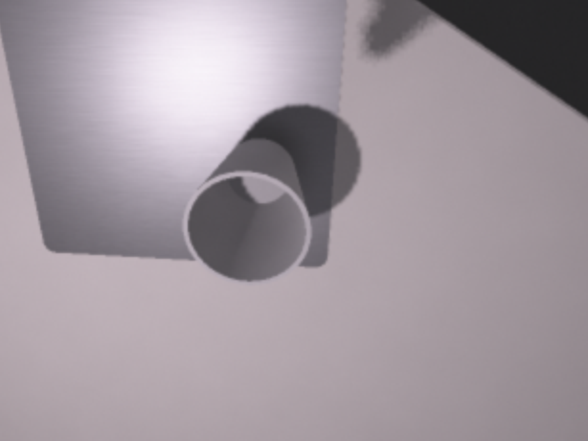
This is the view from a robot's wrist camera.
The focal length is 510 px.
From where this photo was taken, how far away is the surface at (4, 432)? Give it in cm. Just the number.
56

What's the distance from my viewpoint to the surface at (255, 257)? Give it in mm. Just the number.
352

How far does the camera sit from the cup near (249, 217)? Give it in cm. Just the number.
39

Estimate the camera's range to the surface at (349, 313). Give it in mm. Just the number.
462

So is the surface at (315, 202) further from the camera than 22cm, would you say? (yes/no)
yes

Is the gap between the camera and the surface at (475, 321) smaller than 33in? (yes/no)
yes

